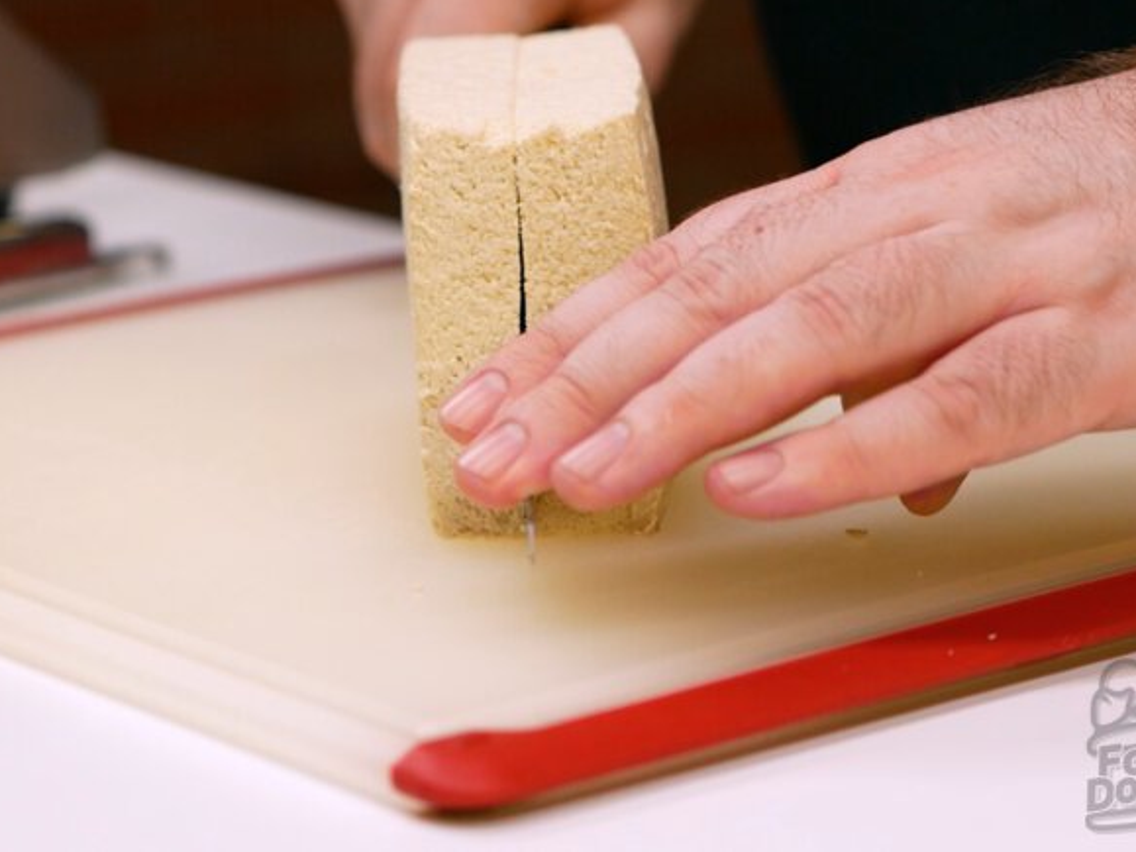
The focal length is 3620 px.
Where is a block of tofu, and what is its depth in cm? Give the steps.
Pixel: (518, 214)
Opposite edges: (483, 532), (534, 38)
Apparent span = sqrt((534 - 483)^2 + (532 - 38)^2) = 497 px
Physical span: about 9.0 cm
Depth = focal length * physical span / apparent span = 3620 * 9.0 / 497 = 65.6 cm
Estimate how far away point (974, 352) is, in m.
0.602
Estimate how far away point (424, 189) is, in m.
0.657
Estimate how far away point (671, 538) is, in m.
0.656
